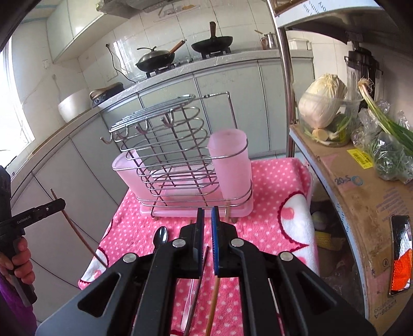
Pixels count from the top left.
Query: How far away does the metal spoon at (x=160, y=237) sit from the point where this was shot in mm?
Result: 310 mm
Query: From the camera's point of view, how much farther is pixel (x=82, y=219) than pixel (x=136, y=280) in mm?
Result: 676 mm
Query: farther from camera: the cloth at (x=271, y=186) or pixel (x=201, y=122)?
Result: Pixel (x=201, y=122)
